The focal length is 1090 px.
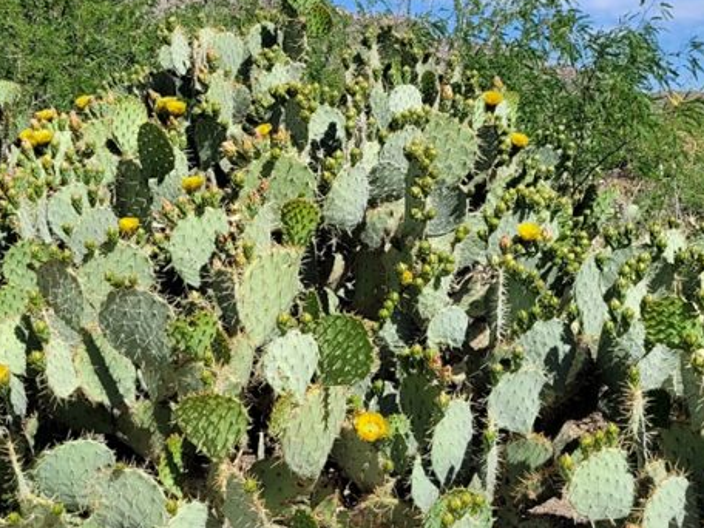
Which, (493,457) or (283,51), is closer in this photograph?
(493,457)

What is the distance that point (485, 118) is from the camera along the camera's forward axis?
4767 millimetres

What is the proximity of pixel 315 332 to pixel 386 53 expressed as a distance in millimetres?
3259

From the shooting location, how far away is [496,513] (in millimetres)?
3019

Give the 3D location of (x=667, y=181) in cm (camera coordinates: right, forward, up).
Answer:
(197, 688, 52)

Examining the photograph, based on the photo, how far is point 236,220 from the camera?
3743 mm

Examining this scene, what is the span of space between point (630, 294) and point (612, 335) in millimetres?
178

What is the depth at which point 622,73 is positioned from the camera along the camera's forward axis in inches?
257

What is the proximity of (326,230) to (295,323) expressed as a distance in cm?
105

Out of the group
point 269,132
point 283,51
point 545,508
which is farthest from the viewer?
point 283,51

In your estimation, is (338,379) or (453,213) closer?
(338,379)

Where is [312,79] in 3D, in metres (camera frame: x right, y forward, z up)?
(-0.24, 6.66, 1.13)

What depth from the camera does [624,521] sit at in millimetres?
2788

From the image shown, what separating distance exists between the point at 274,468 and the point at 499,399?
2.10ft

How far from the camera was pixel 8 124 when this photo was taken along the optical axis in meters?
5.00

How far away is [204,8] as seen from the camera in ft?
26.9

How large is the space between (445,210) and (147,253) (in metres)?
1.05

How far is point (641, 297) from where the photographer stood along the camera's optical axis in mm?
3177

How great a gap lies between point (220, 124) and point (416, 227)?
121 cm

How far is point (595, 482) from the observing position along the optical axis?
8.66ft

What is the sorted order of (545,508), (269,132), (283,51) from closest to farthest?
(545,508), (269,132), (283,51)

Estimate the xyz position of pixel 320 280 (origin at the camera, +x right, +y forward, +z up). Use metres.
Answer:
(-0.11, 3.94, -0.06)

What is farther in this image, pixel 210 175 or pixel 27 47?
pixel 27 47
